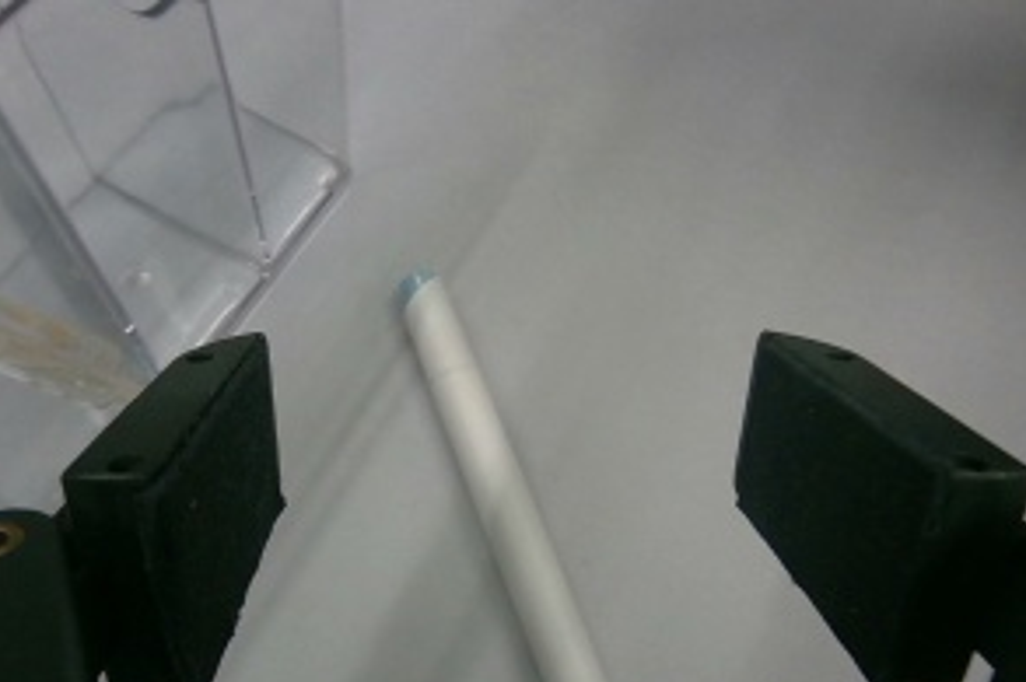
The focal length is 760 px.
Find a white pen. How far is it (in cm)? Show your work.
Pixel: (513, 526)
Edges: (499, 572), (551, 551)
Size in the image = √((551 − 499)² + (572 − 551)²) = 56 px
Actual size ≈ 1.2 cm
Distance from the camera = focal length × actual size ÷ size in the image = 760 × 1.2 ÷ 56 = 16.3 cm
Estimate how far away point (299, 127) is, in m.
0.17
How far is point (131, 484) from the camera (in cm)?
7.1
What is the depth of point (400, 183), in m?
0.21
